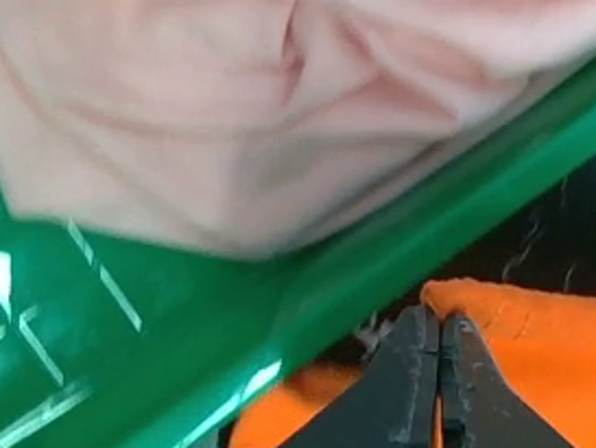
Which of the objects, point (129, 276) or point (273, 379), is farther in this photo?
point (129, 276)

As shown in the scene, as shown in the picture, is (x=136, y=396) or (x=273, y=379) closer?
(x=273, y=379)

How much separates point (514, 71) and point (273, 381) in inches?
4.46

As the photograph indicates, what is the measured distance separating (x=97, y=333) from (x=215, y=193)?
0.186ft

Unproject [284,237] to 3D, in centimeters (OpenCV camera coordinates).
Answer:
(-0.3, 0.4, 26.2)

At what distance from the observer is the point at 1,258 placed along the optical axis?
264 mm

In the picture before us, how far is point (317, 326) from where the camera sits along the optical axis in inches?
8.68

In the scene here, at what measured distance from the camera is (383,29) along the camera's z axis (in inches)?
9.21

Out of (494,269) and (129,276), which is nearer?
(129,276)

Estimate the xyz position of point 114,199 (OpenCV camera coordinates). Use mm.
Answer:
(-51, -7, 256)

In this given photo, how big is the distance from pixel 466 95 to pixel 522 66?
0.02m

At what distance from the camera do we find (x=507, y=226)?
0.973 ft

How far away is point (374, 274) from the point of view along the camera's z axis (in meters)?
0.22

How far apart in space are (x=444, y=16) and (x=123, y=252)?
11.9 cm

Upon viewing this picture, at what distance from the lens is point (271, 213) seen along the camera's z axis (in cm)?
25.9

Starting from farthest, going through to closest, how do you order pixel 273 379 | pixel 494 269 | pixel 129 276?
pixel 494 269
pixel 129 276
pixel 273 379

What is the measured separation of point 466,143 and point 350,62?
1.83 inches

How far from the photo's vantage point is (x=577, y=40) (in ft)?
0.82

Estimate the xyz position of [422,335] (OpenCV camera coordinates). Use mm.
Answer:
(19, 17, 128)

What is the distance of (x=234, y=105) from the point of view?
0.25 meters

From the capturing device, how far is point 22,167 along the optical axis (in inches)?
9.87

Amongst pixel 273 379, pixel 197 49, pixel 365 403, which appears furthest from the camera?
pixel 197 49
